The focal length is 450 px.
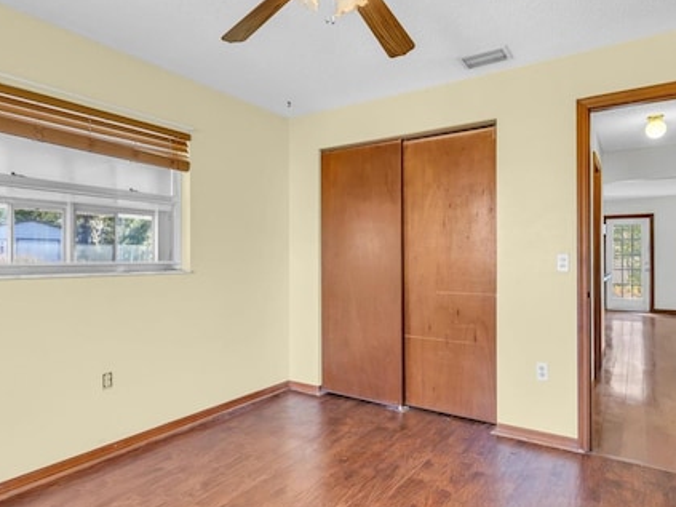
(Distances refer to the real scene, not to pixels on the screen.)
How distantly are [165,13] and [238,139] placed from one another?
50.1 inches

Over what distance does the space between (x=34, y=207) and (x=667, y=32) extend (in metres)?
3.60

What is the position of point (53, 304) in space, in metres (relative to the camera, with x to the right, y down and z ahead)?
(-1.55, 0.28, 2.49)

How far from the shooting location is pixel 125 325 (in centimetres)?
283

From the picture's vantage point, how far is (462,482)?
2.34 meters

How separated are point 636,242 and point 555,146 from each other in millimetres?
7877

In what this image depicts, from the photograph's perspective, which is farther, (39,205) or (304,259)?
(304,259)

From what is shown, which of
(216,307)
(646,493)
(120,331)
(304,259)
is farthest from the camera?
(304,259)

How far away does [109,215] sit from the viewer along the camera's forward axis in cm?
288

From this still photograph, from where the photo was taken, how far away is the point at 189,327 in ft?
10.5

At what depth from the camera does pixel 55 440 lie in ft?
8.10

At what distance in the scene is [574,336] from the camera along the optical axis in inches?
108

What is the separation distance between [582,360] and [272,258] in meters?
2.46

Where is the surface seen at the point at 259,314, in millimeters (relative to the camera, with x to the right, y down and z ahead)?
(-651, 511, 3785)

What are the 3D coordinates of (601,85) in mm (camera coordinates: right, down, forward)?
(1570, -995, 2699)

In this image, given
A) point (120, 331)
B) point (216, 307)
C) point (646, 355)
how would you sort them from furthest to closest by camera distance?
point (646, 355) → point (216, 307) → point (120, 331)

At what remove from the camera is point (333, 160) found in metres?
3.92

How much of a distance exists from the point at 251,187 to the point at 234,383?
5.11 ft

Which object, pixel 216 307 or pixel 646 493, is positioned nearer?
pixel 646 493

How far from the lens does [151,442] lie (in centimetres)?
290

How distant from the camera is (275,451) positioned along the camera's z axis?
2753 mm

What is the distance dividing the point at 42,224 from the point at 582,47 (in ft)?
10.7

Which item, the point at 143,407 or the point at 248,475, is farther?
the point at 143,407
